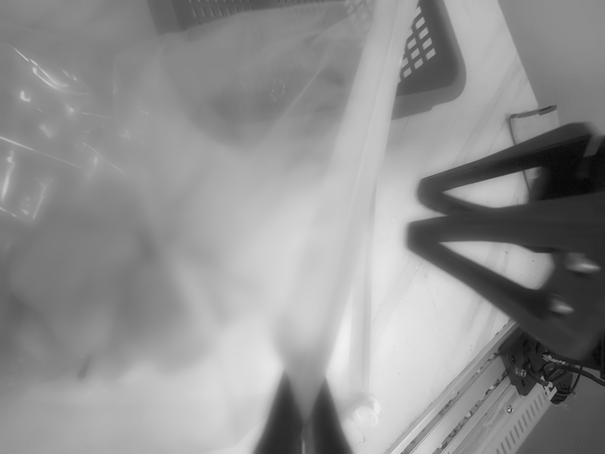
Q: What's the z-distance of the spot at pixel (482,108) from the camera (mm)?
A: Approx. 421 mm
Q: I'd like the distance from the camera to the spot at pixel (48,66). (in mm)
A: Approx. 217 mm
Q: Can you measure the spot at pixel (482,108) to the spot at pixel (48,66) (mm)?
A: Approx. 561 mm
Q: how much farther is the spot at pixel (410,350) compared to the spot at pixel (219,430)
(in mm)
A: Approx. 81 mm
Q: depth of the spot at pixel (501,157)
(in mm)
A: Approx. 134 mm
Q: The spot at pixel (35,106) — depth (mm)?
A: Approx. 211 mm
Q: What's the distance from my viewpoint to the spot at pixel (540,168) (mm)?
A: Approx. 132 mm
